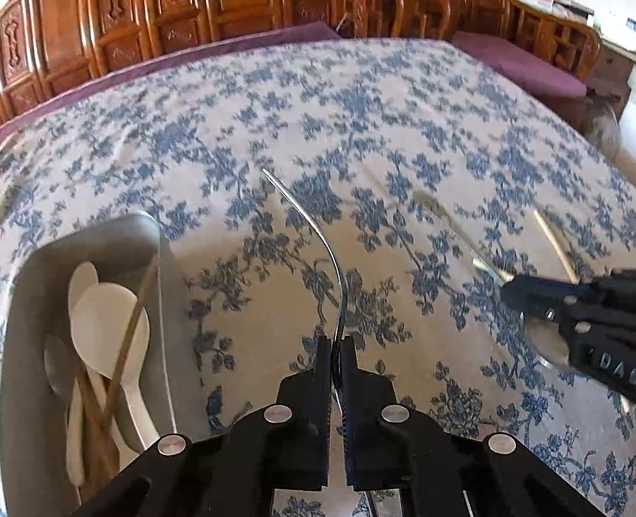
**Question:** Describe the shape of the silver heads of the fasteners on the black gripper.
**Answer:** Round

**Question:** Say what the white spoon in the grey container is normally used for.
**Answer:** Eating or serving food

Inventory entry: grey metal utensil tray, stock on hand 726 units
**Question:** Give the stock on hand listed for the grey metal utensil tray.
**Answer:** The listed stock on hand is 726 units.

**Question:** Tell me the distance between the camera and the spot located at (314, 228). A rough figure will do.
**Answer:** roughly 26 centimetres

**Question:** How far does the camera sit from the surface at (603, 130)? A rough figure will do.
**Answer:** roughly 113 centimetres

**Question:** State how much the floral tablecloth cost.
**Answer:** The photo can't tell me what the tablecloth cost.

